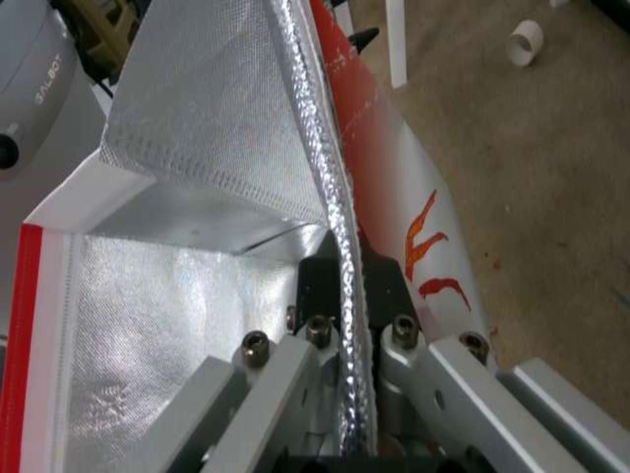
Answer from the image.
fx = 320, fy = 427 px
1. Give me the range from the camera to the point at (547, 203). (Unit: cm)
77.1
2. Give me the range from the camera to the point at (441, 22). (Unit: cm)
117.5
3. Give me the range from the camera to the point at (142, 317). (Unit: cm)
21.8
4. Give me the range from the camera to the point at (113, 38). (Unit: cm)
192.6
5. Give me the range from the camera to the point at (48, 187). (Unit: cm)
28.2
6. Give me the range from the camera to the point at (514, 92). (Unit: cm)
93.9
